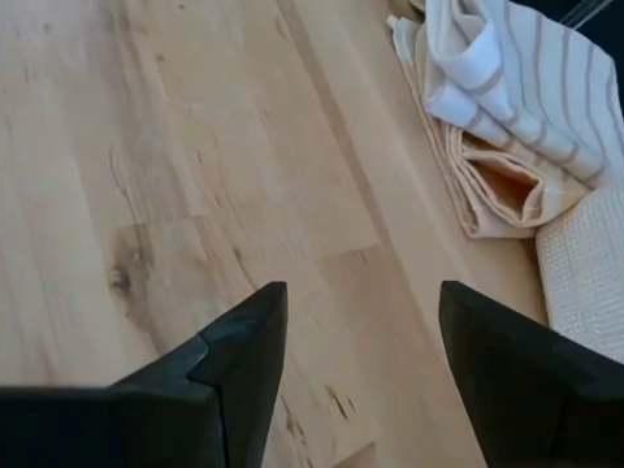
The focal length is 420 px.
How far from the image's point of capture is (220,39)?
23.1cm

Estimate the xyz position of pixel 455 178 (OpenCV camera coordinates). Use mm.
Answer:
(90, -34, 260)

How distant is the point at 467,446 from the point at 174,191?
177 mm

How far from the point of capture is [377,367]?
19.1 centimetres

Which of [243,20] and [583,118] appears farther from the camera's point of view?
[583,118]

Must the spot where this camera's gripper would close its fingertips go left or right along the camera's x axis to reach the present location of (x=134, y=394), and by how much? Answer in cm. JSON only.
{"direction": "left", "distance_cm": 3.1}

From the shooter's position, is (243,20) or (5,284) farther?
(243,20)

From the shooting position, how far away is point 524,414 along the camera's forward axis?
0.223ft

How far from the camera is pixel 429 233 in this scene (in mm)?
244

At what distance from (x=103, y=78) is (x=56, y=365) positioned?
0.122 metres

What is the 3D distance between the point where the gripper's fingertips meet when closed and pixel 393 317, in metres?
0.104

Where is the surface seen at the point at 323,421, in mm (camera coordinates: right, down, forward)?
(5, 76, 169)

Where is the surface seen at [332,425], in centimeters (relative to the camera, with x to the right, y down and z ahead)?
(0.8, 7.8, 17.0)

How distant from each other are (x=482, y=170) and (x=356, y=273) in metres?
0.113

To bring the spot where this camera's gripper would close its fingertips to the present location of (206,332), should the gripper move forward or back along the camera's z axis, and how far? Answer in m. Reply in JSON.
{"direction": "back", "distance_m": 0.032}

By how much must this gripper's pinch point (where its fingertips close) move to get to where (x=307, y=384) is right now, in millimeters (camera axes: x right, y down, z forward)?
(-17, 43, 64)

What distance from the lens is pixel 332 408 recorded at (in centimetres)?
17.3

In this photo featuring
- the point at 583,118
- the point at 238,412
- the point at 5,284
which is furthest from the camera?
the point at 583,118

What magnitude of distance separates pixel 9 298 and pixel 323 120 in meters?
0.170

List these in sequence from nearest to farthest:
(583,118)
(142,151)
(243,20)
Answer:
1. (142,151)
2. (243,20)
3. (583,118)

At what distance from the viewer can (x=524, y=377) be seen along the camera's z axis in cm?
6.8

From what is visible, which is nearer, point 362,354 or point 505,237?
point 362,354

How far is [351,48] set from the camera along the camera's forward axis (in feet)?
0.935

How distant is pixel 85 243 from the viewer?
156mm

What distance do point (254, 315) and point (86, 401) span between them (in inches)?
1.91

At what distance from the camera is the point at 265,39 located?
249 millimetres

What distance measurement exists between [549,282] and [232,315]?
236mm
